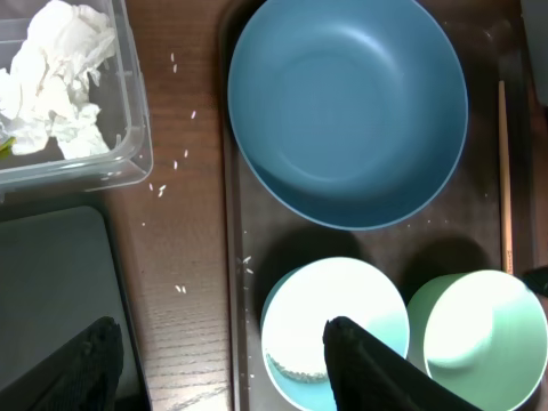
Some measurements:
Prompt: To aim at the dark-blue bowl-plate at [348, 113], where should the TCP go, across and up or down (centimetres)? Reply in plain English.
Response: Approximately 12cm to the right and 0cm up.

Prompt: How far should you strafe to line up with the wooden chopstick at [506, 198] (centimetres)? Reply in plain English.
Response: Maybe 28cm to the right.

Prompt: Checking: how far is the wooden chopstick at [506, 198] from my camera right now (centimetres)? Reply in plain English.
Response: 36cm.

Prompt: How far forward, along the gripper's axis, is the dark-blue bowl-plate at [348, 113] from the tips of the jaws (centimetres)? Reply in plain English.
Response: It's 27cm.

